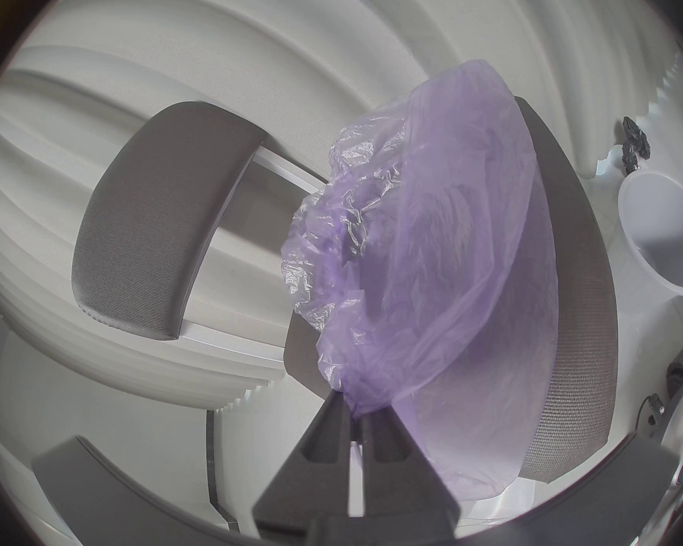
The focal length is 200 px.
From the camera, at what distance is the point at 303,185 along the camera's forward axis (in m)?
0.42

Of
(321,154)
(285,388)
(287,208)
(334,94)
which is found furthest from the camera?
(285,388)

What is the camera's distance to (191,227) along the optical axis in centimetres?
25.1

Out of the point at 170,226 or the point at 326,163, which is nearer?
the point at 170,226

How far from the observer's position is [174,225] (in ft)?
0.77

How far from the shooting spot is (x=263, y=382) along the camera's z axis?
120.8 centimetres

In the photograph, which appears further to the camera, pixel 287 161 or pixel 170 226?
pixel 287 161

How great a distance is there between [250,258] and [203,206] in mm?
233

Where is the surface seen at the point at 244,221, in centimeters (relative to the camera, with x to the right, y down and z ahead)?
(-20.3, -10.7, 39.6)

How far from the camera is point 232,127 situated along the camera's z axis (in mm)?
288

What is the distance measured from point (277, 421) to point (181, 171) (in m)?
1.32

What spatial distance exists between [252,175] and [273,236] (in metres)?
0.14

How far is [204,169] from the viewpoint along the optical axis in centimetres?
26.5

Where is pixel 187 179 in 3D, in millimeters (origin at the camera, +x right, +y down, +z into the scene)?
(-234, -142, 248)

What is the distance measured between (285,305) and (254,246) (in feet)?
0.85

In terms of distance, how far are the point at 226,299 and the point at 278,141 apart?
0.41 m

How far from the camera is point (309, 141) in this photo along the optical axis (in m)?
0.34

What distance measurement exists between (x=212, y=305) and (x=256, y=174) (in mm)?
364

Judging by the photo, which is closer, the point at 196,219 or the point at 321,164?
the point at 196,219

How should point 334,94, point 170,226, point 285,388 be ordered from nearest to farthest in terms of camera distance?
point 170,226
point 334,94
point 285,388

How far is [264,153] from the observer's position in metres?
0.36

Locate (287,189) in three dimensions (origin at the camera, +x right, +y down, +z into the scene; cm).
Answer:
(-12.1, -18.6, 42.8)

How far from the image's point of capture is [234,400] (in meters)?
1.49
